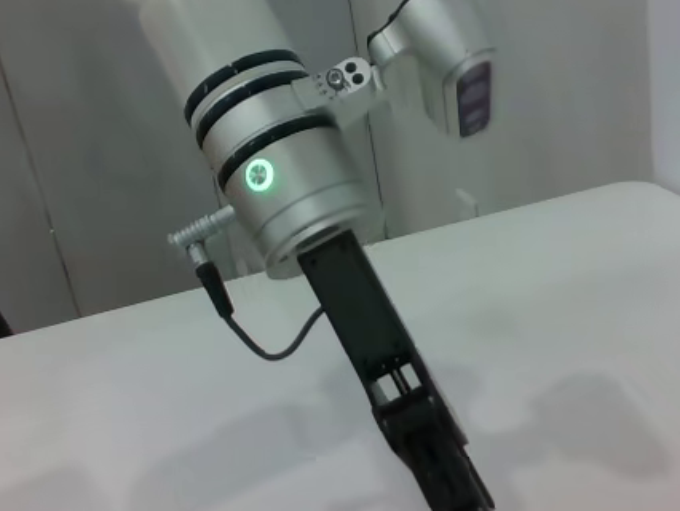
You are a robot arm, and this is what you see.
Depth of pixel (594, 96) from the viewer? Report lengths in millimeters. 1090 millimeters
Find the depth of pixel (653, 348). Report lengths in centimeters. 59.9 centimeters
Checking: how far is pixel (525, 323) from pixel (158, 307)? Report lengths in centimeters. 28.0 centimeters
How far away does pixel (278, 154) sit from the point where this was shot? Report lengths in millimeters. 383 millimeters
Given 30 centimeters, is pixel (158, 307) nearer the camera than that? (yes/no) no
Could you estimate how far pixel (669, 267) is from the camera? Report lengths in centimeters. 69.2 centimeters
